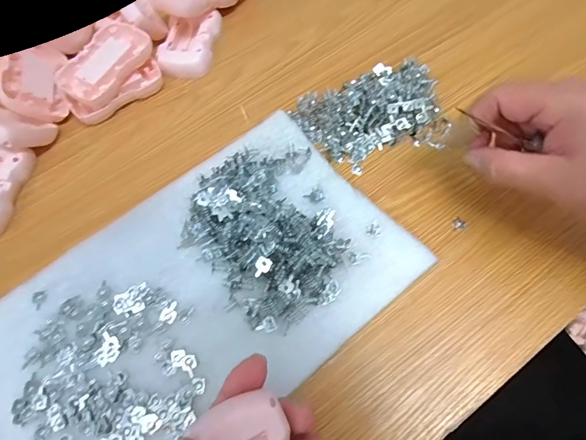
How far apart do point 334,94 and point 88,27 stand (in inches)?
10.49

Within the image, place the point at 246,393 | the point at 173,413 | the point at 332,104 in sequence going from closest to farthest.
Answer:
the point at 246,393 < the point at 173,413 < the point at 332,104

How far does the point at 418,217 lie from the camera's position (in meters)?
0.309

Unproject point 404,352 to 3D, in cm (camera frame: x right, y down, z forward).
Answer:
(7.7, 9.2, 26.7)

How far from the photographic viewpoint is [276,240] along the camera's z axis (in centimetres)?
27.5

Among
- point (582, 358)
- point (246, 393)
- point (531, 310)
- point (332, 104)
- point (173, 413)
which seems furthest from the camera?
point (582, 358)

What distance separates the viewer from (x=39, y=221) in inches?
13.10

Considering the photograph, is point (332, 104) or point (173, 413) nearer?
point (173, 413)

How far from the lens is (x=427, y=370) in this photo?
0.862 ft

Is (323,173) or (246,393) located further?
(323,173)

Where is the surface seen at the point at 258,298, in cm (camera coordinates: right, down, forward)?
(-2.4, 5.5, 27.2)

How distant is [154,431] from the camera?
0.247 meters

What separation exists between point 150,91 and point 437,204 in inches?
11.15

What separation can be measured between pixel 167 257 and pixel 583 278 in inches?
12.14

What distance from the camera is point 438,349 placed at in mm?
266

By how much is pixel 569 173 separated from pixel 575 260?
3.73 inches

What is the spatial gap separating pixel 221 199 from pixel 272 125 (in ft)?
0.304

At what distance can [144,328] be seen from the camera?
27.5 cm

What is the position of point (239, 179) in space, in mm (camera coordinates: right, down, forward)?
(-42, -32, 302)

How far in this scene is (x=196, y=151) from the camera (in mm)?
350

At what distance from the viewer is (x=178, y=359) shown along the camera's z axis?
26.3 centimetres

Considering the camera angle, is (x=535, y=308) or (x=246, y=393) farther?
(x=535, y=308)

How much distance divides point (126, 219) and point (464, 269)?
0.273 metres
